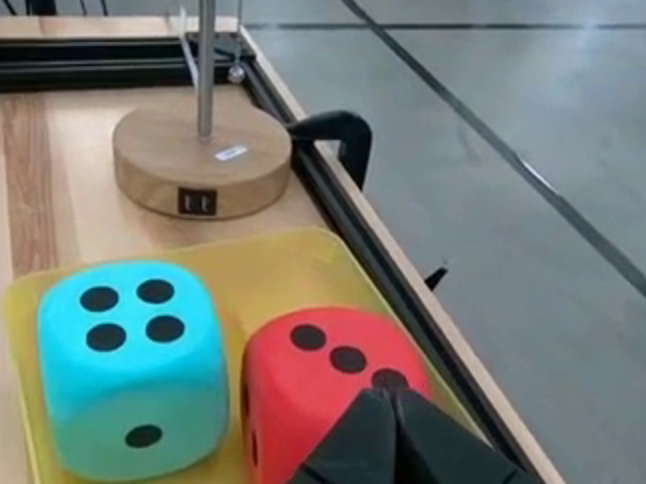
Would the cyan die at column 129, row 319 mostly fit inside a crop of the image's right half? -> No.
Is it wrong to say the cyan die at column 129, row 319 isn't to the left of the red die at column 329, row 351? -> Yes.
